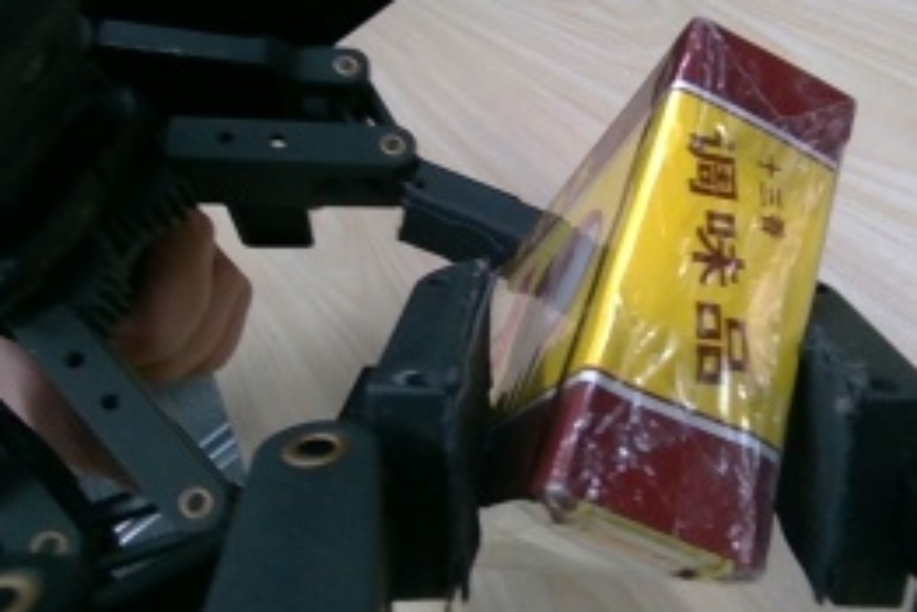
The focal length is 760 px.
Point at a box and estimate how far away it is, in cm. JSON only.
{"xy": [663, 274], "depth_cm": 8.0}
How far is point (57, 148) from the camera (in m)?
0.141
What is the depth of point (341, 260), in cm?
32.5
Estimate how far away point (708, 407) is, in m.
0.077
